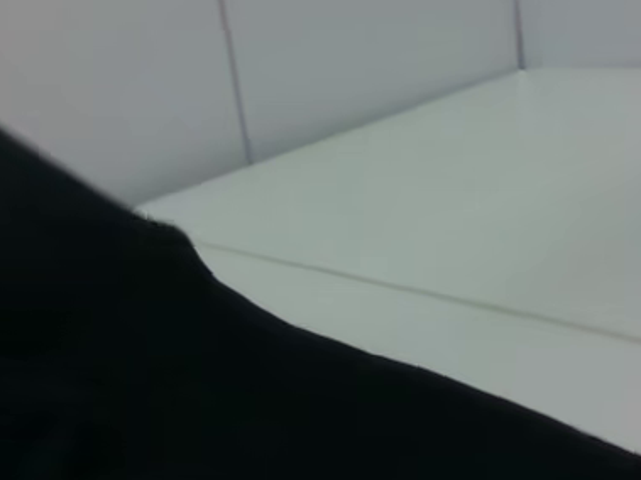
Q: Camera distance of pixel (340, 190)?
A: Close to 83.8 cm.
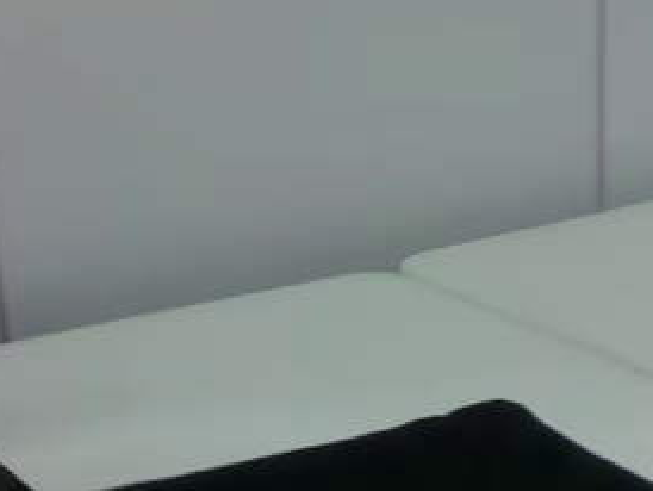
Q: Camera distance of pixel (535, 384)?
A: Close to 63.6 cm.
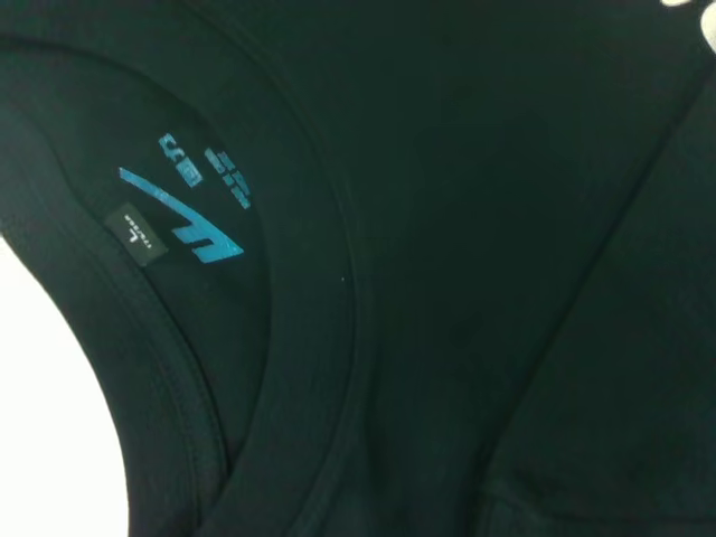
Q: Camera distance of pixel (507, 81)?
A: Close to 20.3 cm.
